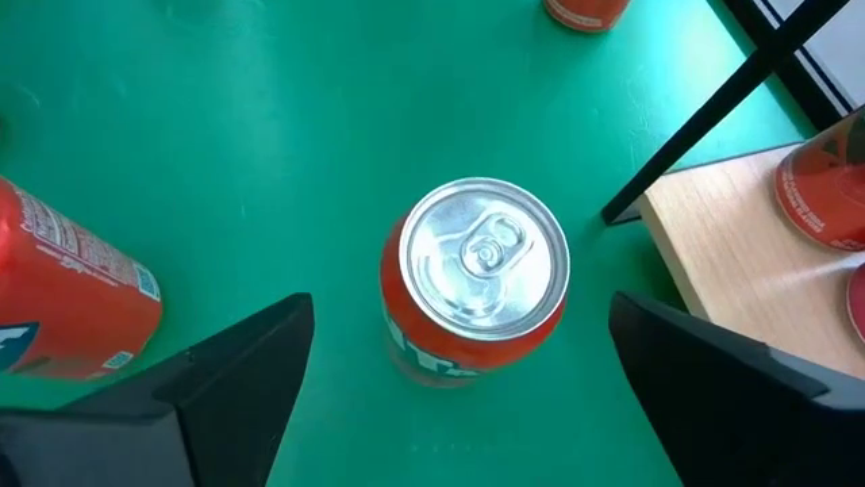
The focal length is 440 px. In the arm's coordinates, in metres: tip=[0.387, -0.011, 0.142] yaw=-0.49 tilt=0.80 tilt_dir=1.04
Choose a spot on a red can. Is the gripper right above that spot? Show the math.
Red can: pixel (472, 276)
Where the gripper would land: (464, 333)
Offset right in the picture ≈ 0.002 m
Offset up in the picture ≈ 0.017 m
Picture right, in the arm's axes = (cos(yaw), sin(yaw)) = (cos(-0.49), sin(-0.49)) = (0.882, -0.471)
Picture up, in the arm's axes = (-sin(yaw), cos(yaw)) = (0.471, 0.882)
Move = offset right * picture right + offset up * picture up = 0.002 * (0.882, -0.471) + 0.017 * (0.471, 0.882) = (0.010, 0.014) m
Goal = tip + move = (0.387, -0.011) + (0.010, 0.014) = (0.397, 0.003) m
Distance to move = sqrt(0.010^2 + 0.014^2) = 0.017 m
Lined up (within 0.02 m)? 0.017 < 0.02, so yes
